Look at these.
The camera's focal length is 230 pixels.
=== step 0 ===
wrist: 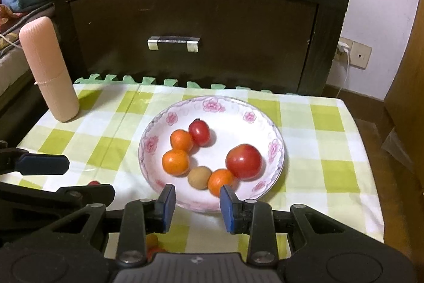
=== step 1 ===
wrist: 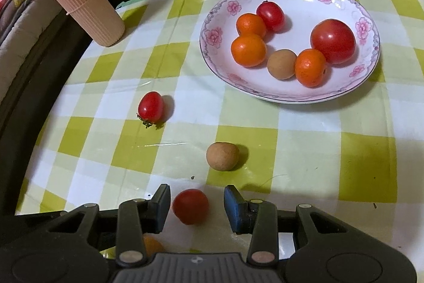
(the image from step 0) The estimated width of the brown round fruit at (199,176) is 24 mm.
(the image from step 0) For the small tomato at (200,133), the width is 26 mm.
